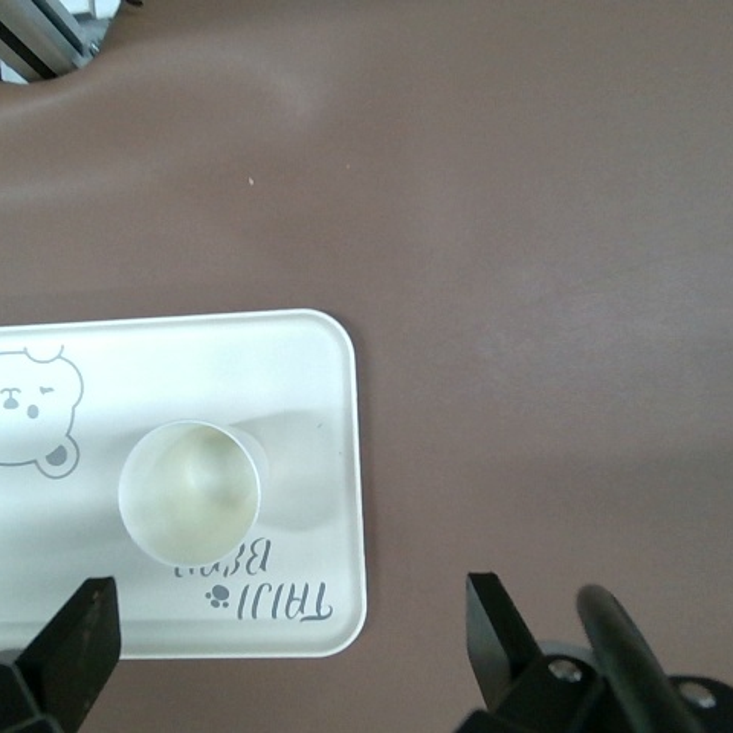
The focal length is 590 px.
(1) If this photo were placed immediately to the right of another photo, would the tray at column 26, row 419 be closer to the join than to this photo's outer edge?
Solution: Yes
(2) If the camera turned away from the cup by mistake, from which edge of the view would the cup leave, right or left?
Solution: Left
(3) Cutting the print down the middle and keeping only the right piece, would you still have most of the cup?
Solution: No
